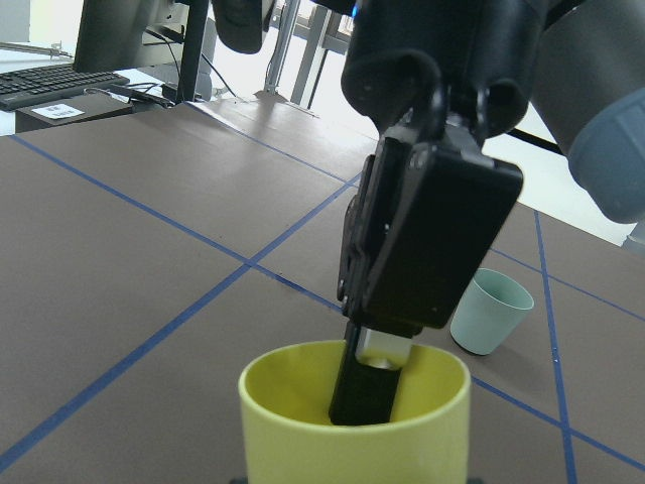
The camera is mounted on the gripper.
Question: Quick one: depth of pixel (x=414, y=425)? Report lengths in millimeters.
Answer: 125 mm

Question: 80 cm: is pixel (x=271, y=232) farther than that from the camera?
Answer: no

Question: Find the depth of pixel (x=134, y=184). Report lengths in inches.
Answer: 25.6 in

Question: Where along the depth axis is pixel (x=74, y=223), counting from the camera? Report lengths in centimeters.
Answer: 53.0 cm

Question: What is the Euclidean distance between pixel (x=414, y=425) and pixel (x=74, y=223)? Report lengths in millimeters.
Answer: 513 mm

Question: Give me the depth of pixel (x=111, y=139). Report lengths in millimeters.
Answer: 747 mm

